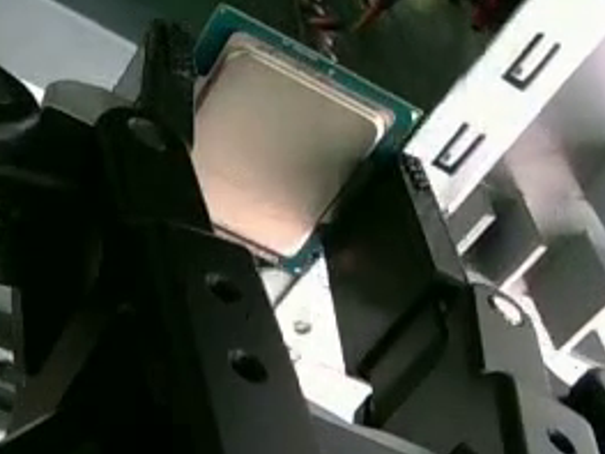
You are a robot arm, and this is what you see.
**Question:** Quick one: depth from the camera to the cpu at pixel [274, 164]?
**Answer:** 6.1 inches, roughly.

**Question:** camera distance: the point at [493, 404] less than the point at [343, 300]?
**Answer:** Yep

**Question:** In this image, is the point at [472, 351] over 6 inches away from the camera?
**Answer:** Nope

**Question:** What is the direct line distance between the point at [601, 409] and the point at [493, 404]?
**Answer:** I get 0.8 inches.

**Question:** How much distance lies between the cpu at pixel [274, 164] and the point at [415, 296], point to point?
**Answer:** That's roughly 1.4 inches.

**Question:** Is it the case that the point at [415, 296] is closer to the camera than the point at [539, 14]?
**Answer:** Yep

